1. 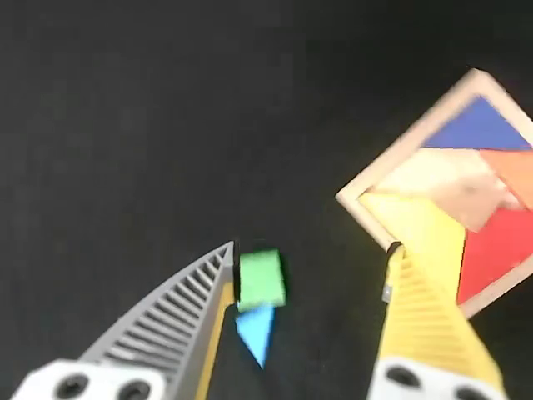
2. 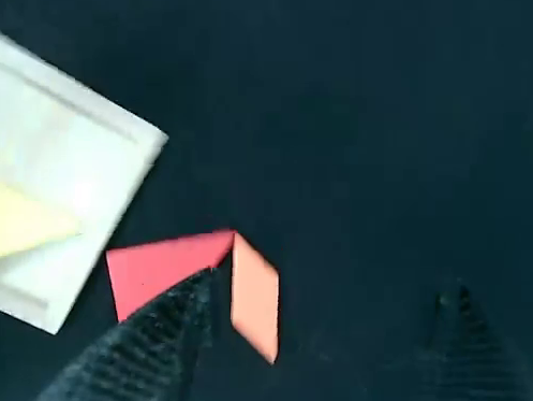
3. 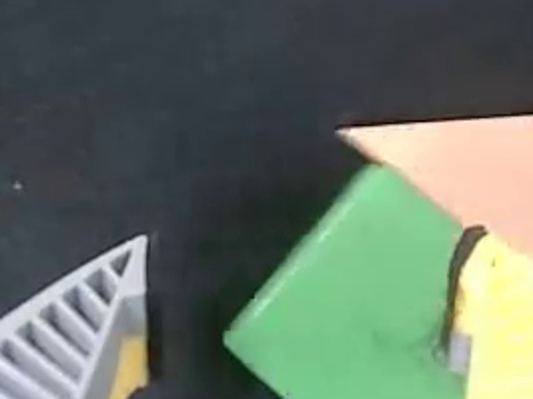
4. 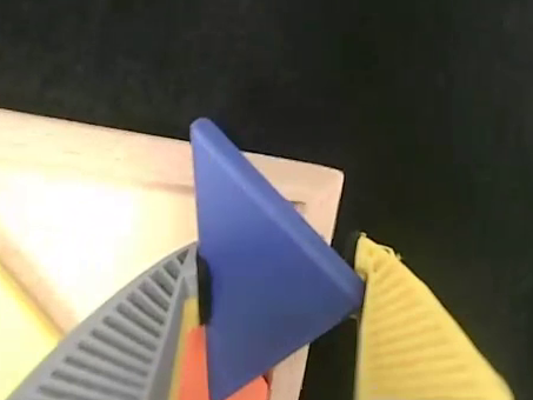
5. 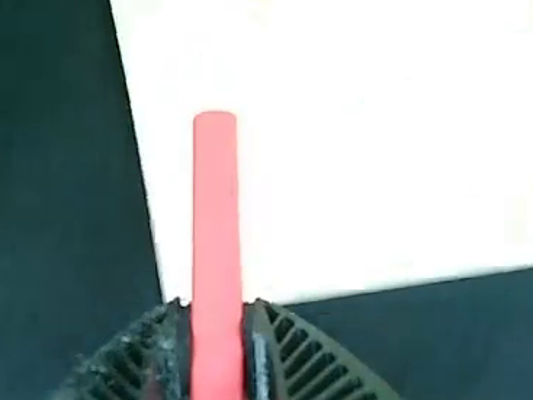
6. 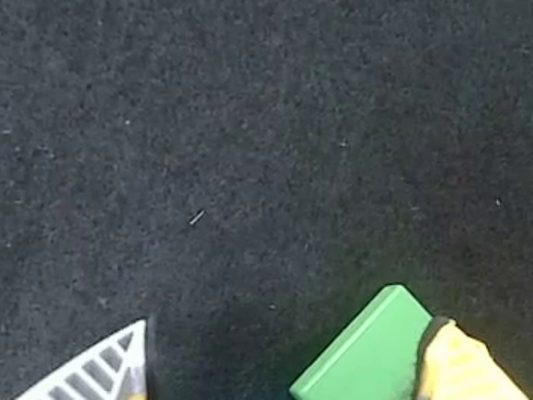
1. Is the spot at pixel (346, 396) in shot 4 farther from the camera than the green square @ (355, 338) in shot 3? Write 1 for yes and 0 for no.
1
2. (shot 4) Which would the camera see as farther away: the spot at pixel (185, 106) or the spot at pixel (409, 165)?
the spot at pixel (409, 165)
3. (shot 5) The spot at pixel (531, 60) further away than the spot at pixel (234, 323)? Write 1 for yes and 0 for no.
1
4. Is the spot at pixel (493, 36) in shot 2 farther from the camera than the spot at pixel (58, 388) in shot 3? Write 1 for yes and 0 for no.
1
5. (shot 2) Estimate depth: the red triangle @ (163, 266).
0.261 m
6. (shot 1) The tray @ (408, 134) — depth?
0.251 m
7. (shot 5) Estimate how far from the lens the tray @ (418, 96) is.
0.187 m
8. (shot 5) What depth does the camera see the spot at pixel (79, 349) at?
0.202 m
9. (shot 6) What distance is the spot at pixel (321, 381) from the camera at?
0.151 m
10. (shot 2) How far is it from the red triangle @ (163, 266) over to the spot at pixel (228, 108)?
0.092 m
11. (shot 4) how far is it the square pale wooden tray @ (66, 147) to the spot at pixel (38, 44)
0.024 m
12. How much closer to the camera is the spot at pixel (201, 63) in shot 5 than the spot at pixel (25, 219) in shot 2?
0.074 m
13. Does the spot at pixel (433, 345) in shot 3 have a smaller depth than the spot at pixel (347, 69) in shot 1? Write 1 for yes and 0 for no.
1
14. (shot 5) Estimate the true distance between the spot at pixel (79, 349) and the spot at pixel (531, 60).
0.157 m
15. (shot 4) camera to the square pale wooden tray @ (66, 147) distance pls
0.126 m
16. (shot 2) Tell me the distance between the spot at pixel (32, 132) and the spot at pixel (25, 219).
0.045 m
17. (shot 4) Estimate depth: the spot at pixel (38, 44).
0.120 m
